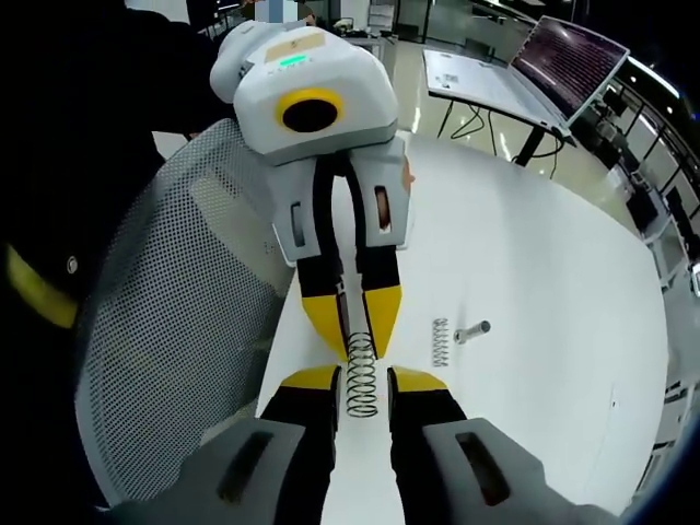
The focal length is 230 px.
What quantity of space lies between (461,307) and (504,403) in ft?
0.437

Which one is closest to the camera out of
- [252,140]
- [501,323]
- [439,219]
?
[252,140]

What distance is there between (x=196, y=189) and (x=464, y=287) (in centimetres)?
30.3

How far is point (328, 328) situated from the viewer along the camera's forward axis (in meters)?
0.134

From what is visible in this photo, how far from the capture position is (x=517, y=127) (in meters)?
1.689

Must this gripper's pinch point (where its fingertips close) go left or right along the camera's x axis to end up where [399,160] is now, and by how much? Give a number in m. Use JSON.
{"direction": "right", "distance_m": 0.019}

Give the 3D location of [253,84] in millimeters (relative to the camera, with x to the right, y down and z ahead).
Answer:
(-40, -69, 60)

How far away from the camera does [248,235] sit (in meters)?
0.221

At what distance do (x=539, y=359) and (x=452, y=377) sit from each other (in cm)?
13.5

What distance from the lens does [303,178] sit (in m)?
0.125

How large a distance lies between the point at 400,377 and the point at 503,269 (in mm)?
255

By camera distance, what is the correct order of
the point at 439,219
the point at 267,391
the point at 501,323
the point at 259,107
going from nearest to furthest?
the point at 259,107 < the point at 267,391 < the point at 501,323 < the point at 439,219

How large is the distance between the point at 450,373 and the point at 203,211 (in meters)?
0.291

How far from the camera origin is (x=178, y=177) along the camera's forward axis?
14.0 cm

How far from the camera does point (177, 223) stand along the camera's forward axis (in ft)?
0.489

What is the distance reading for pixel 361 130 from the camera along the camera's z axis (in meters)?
0.099

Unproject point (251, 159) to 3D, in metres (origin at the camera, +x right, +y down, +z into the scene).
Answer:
(-0.109, -0.109, 0.198)

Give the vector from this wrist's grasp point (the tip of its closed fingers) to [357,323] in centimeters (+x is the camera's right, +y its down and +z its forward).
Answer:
(-0.6, -0.2, 11.6)

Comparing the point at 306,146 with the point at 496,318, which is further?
the point at 496,318

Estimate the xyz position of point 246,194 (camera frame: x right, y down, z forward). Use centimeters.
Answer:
(-11.4, -7.4, 20.7)

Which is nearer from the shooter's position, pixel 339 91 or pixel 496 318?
pixel 339 91

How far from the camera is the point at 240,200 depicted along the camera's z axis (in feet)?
0.663

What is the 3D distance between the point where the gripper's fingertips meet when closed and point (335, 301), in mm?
46

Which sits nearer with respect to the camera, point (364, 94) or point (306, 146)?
point (364, 94)

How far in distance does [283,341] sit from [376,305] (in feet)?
0.484

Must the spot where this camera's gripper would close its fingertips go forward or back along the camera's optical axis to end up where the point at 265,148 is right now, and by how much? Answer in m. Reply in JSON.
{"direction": "back", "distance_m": 0.026}

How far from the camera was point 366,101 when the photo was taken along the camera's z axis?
0.253 ft
